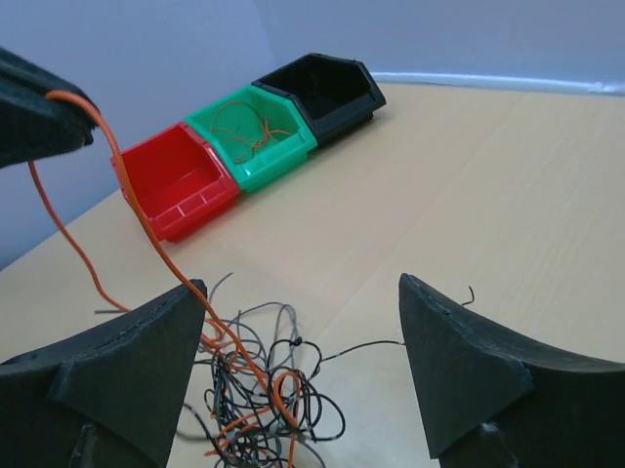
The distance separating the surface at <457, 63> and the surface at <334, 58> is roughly 7.5 in.
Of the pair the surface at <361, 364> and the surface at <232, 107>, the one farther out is the surface at <232, 107>.
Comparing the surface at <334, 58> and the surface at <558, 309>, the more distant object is the surface at <334, 58>.
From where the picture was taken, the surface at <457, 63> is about 23.3 in away.
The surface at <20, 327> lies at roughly 17.9 in from the camera.
